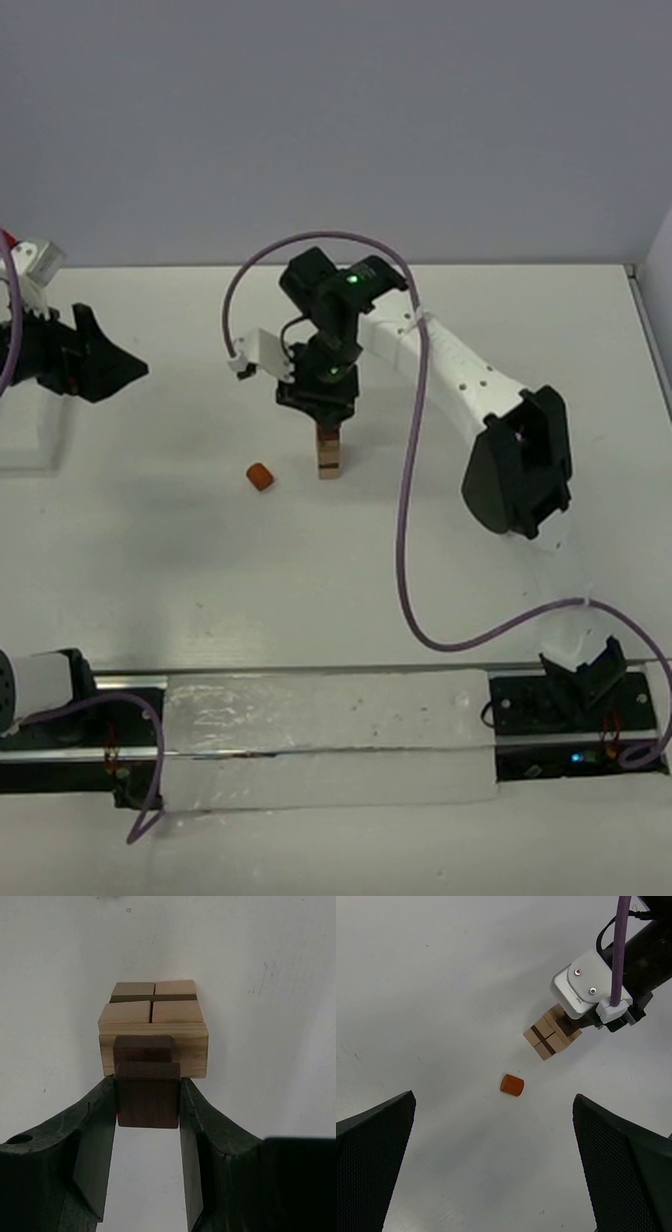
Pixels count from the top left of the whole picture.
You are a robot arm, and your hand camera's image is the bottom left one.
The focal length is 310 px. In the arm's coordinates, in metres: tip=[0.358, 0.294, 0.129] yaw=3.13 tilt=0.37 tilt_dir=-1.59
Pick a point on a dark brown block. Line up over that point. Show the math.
Dark brown block: pixel (148, 1096)
Spot straight below the gripper: (148, 1081)
Gap right in the image: about 0.001 m
Gap up in the image: about 0.001 m
Image right, in the arm's axes = (cos(yaw), sin(yaw)) = (cos(3.13), sin(3.13)) = (-1.000, 0.012)
Image up, in the arm's axes = (-sin(yaw), cos(yaw)) = (-0.012, -1.000)
Move = gap right * image right + gap up * image up = 0.001 * (-1.000, 0.012) + 0.001 * (-0.012, -1.000) = (-0.001, -0.001) m
Target = tip + move = (0.358, 0.294) + (-0.001, -0.001) = (0.357, 0.293) m
Distance to move = sqrt((-0.001)^2 + (-0.001)^2) = 0.001 m
Already lined up (within 0.02 m)? 0.001 < 0.02, so yes
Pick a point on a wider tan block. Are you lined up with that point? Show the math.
Wider tan block: pixel (194, 1052)
Spot straight below the gripper: (148, 1081)
Gap right in the image: about 0.025 m
Gap up in the image: about 0.002 m
Image right, in the arm's axes = (cos(yaw), sin(yaw)) = (cos(3.13), sin(3.13)) = (-1.000, 0.012)
Image up, in the arm's axes = (-sin(yaw), cos(yaw)) = (-0.012, -1.000)
Move = gap right * image right + gap up * image up = 0.025 * (-1.000, 0.012) + 0.002 * (-0.012, -1.000) = (-0.025, -0.002) m
Target = tip + move = (0.358, 0.294) + (-0.025, -0.002) = (0.333, 0.292) m
Distance to move = sqrt((-0.025)^2 + (-0.002)^2) = 0.025 m
Lined up (within 0.02 m)? 0.025 >= 0.02, so no
